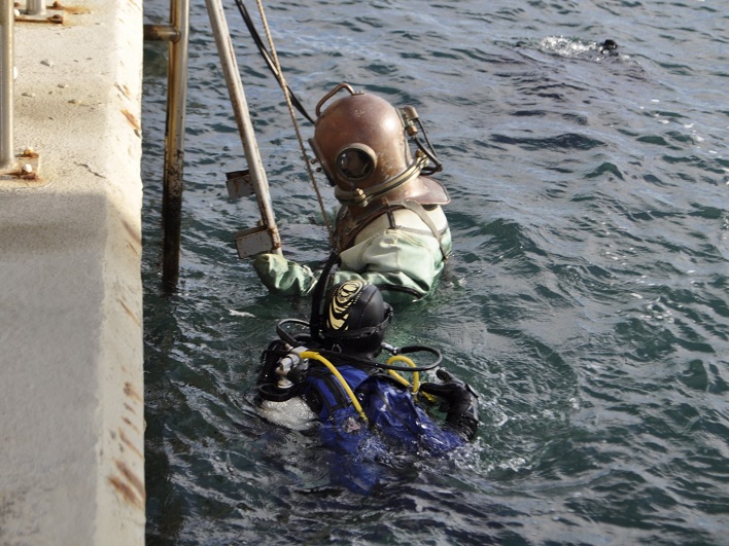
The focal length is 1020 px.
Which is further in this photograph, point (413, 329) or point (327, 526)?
point (413, 329)

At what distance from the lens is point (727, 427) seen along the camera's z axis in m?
4.97

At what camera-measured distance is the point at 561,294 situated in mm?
6288

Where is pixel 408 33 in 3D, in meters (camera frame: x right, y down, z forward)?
(0.49, -2.68, 11.33)

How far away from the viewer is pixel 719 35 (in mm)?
11594

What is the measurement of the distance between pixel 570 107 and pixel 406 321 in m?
4.75

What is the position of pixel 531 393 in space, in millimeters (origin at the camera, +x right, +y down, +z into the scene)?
(856, 616, 5193)

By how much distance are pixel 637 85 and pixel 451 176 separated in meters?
3.15

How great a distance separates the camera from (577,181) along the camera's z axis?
8043mm

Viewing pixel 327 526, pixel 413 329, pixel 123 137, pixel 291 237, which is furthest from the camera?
pixel 291 237

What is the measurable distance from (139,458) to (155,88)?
730 cm

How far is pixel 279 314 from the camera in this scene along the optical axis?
580cm

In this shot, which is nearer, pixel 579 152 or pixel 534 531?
pixel 534 531

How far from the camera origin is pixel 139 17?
6.29 metres

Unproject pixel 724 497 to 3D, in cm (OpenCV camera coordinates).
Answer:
(157, 98, 443)

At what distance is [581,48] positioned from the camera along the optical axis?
1126 cm

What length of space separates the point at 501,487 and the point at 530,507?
0.17 meters

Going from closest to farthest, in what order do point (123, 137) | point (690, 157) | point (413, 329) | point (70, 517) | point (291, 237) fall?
1. point (70, 517)
2. point (123, 137)
3. point (413, 329)
4. point (291, 237)
5. point (690, 157)

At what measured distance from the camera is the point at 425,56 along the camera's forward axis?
35.3 ft

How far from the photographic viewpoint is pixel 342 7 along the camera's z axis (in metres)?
12.0

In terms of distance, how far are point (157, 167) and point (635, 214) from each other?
3.75m

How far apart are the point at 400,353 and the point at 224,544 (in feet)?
3.89

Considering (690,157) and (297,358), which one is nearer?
(297,358)
